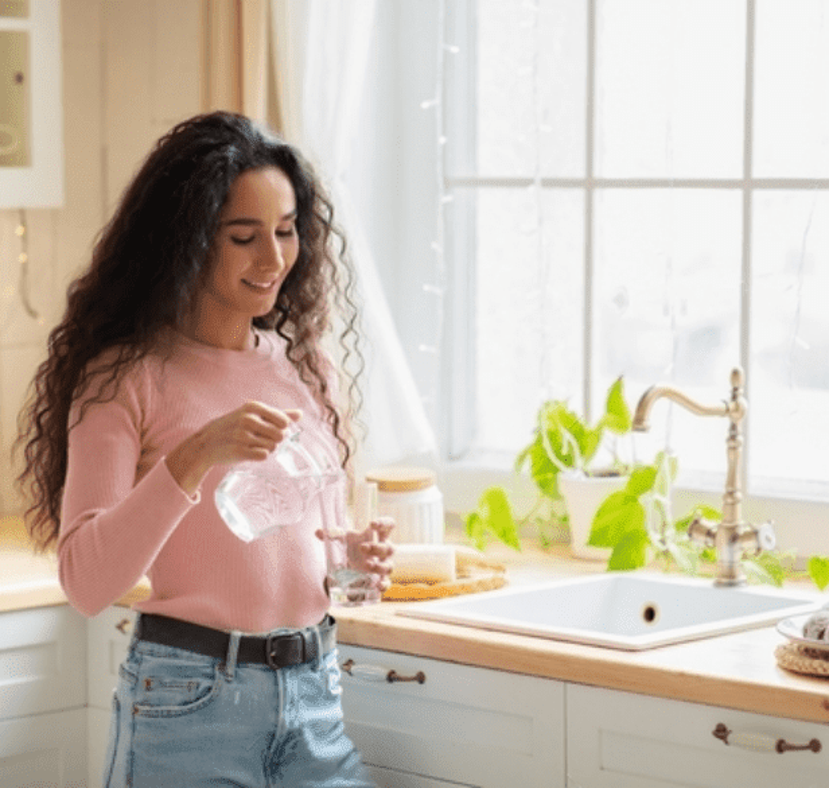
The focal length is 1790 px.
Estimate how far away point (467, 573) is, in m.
2.81
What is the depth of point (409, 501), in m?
3.05
